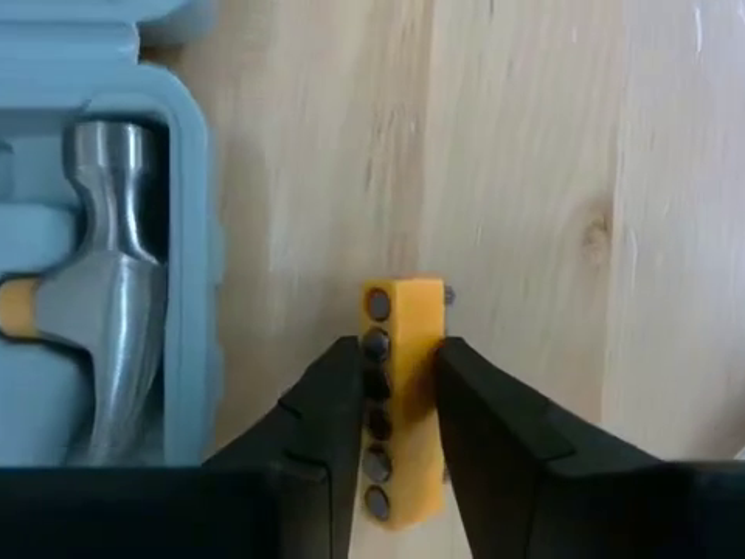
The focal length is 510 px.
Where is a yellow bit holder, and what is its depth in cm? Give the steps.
Location: (404, 312)
Endpoints: (402, 280), (402, 527)
Size in pixels = 527 - 280 = 247 px
True size ≈ 4.9 cm
Distance = focal length · true size / size in pixels = 510 · 4.9 / 247 = 10.1 cm
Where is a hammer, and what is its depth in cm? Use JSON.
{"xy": [87, 308], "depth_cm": 9.5}
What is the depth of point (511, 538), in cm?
6.6
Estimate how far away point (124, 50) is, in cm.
9.3
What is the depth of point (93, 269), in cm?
9.6
